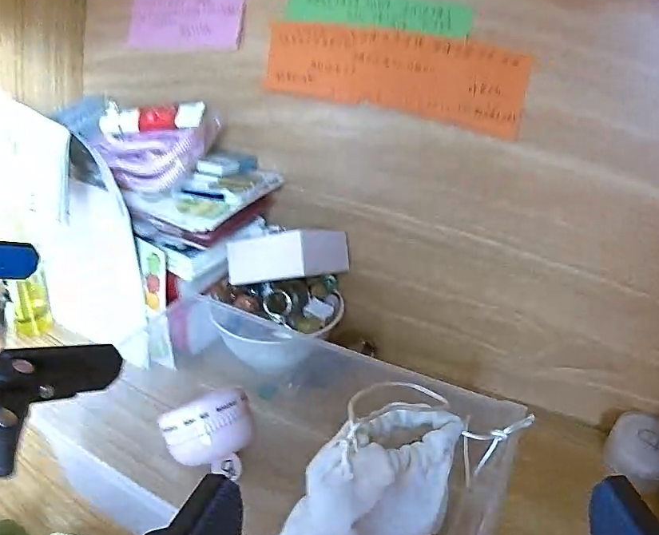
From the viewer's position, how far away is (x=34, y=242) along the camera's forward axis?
1.389 ft

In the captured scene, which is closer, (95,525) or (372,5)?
(95,525)

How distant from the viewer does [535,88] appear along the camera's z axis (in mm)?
299

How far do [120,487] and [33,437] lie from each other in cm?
16.8

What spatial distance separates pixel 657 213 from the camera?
285 mm

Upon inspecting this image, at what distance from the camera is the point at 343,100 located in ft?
1.215

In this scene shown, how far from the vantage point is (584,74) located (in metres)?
0.279

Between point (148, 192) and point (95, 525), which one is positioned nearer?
point (95, 525)

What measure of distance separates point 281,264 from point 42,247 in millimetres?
255

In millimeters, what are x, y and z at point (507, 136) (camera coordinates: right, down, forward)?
(120, -95, 322)

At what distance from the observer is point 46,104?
462mm

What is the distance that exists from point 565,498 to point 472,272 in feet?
0.610

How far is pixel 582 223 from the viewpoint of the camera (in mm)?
316

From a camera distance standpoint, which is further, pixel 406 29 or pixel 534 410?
pixel 534 410

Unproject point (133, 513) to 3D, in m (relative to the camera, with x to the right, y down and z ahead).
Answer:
(-0.112, 0.126, 0.230)

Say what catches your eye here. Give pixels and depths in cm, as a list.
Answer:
- small white case (637, 446): 30.4 cm
- pink round jar (206, 436): 27.4 cm
- white drawstring pouch (378, 502): 21.4 cm

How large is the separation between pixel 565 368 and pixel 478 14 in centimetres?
28.0

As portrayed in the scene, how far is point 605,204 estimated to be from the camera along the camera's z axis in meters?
0.303
